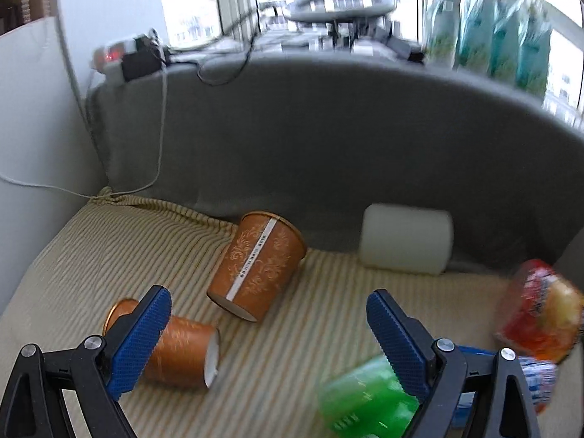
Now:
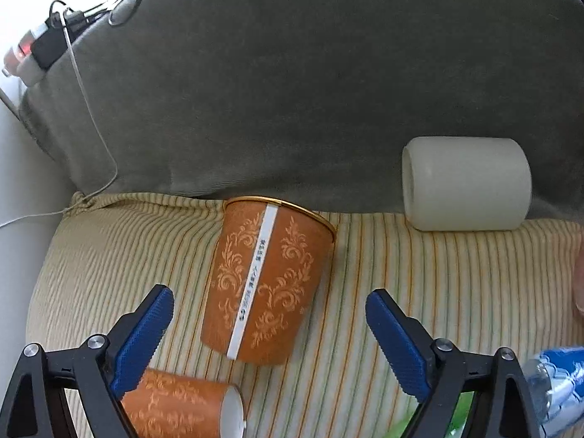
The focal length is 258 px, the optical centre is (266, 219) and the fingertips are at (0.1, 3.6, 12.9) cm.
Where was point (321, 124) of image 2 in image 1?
[313, 185]
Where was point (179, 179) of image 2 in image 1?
[203, 201]
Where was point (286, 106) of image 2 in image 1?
[294, 169]
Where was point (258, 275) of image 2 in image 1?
[257, 253]
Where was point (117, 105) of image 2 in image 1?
[178, 134]
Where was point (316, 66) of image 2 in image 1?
[320, 147]
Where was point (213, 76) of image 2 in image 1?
[253, 137]
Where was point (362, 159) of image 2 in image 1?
[334, 214]
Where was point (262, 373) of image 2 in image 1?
[243, 324]
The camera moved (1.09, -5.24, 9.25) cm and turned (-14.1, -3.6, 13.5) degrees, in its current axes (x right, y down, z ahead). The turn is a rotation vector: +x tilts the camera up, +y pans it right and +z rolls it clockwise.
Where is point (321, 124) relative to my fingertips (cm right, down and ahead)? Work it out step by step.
Same point in image 1: (313, 185)
Lens distortion: too large to triangulate
Estimated depth ≈ 17.7 cm
Right of the camera ≈ 4.0 cm
Down from the camera ≈ -7.0 cm
From the fingertips = (right, down, depth) - fingertips = (4.0, -7.0, 17.7) - (0.1, 3.6, 12.9) = (3.9, -10.6, 4.8) cm
Between the fingers? no
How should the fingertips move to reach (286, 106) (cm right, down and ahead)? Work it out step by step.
Same point in image 1: (294, 169)
Lens distortion: too large to triangulate
Estimated depth ≈ 17.1 cm
Right of the camera ≈ 1.4 cm
Down from the camera ≈ -8.1 cm
From the fingertips = (right, down, depth) - fingertips = (1.4, -8.1, 17.1) - (0.1, 3.6, 12.9) = (1.3, -11.7, 4.2) cm
Between the fingers? no
